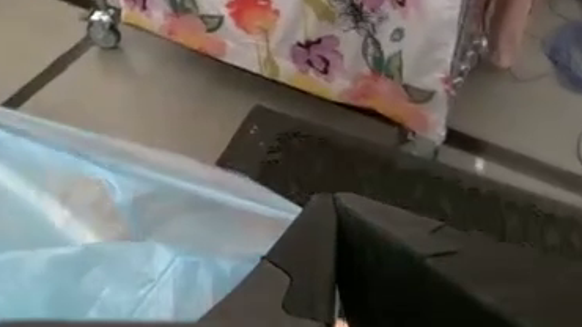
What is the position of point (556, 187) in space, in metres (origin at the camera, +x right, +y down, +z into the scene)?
(0.736, 0.066, 1.425)

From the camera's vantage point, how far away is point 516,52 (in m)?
1.626

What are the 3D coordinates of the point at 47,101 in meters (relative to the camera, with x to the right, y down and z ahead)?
(-0.843, -0.216, 1.732)

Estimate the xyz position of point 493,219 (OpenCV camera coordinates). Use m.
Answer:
(0.285, 0.078, 0.727)

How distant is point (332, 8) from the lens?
1161 mm

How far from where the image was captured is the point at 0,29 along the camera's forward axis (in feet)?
6.548

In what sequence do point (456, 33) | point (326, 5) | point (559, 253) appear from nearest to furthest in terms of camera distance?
1. point (559, 253)
2. point (456, 33)
3. point (326, 5)

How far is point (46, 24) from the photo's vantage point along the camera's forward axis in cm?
198.8

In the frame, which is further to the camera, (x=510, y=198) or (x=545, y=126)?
(x=545, y=126)

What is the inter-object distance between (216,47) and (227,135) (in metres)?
0.273

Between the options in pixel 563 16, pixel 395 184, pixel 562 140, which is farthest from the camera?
pixel 563 16

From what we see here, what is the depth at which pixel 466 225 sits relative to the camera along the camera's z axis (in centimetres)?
72.3

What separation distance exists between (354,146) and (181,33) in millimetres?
930

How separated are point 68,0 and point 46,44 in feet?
0.910

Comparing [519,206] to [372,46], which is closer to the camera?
[519,206]

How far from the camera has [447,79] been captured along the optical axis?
43.48 inches

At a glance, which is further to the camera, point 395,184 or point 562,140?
point 562,140

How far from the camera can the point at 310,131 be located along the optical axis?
844 mm

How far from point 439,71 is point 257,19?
50.7 cm

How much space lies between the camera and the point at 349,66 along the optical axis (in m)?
1.279

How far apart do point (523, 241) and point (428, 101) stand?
54.5 cm

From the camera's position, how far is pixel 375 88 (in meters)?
1.295

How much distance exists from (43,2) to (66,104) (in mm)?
656
